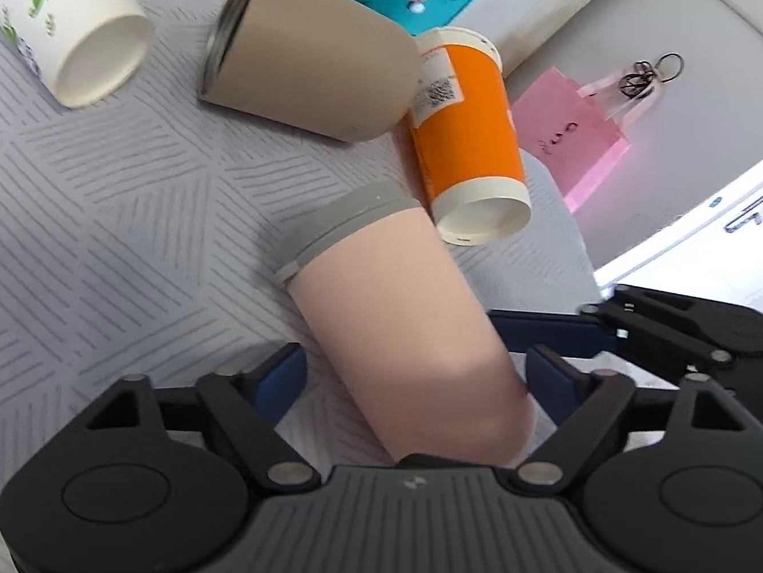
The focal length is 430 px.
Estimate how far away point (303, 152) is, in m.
0.218
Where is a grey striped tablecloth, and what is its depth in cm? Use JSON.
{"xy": [93, 241], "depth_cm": 12.2}
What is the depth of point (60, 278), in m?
0.107
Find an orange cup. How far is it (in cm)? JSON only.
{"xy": [464, 138], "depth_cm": 23.8}
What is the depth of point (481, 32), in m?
1.008
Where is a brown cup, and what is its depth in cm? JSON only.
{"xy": [305, 64], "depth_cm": 17.1}
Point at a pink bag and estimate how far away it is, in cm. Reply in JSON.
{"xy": [573, 138], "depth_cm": 89.4}
